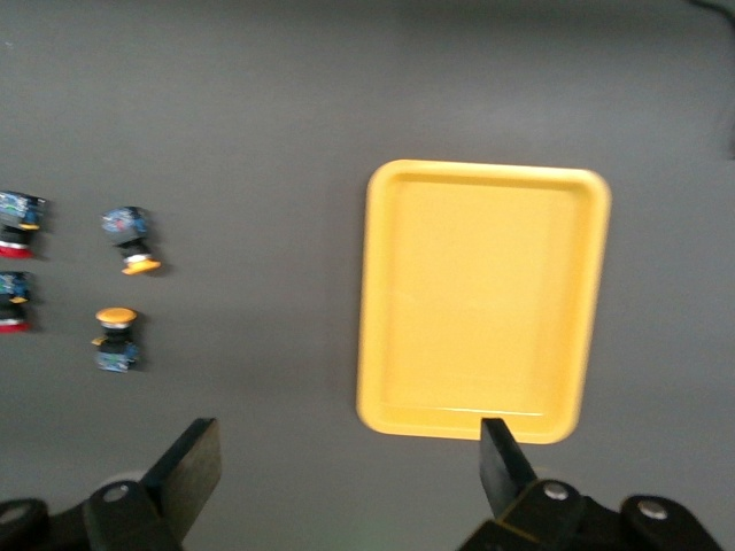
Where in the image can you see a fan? not in this picture
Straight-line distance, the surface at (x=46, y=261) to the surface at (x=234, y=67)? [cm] 34.7
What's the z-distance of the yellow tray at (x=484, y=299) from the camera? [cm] 54.2
